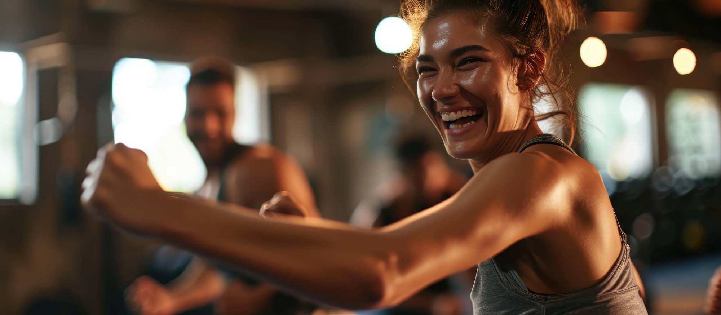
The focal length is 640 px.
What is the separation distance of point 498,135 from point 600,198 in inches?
7.6

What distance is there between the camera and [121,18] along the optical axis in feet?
19.3

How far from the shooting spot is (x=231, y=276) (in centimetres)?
242

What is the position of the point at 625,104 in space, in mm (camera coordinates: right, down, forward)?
(3801, -758, 9219)

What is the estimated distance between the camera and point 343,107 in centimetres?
739

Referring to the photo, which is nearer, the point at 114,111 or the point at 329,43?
the point at 114,111

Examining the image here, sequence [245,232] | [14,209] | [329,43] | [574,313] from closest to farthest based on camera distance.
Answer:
[245,232]
[574,313]
[14,209]
[329,43]

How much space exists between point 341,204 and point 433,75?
6562mm

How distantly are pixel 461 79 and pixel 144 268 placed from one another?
199 inches

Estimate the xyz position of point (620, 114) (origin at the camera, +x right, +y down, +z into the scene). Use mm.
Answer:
(3731, -619, 9227)

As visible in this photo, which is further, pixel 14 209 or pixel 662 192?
pixel 662 192

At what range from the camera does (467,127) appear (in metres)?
1.02

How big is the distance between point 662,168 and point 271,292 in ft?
26.2

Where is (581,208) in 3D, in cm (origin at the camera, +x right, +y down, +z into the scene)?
(30, 7, 88)

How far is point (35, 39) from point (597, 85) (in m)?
6.78

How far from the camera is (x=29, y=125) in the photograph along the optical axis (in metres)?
5.38

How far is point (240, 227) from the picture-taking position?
650mm

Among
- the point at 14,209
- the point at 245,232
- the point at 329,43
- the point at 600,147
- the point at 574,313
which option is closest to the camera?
the point at 245,232

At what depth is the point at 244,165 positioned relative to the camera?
2521mm

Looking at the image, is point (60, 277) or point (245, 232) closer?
point (245, 232)

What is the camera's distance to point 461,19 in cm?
97

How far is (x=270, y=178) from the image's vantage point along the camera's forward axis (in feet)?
8.05

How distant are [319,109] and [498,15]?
20.8 feet
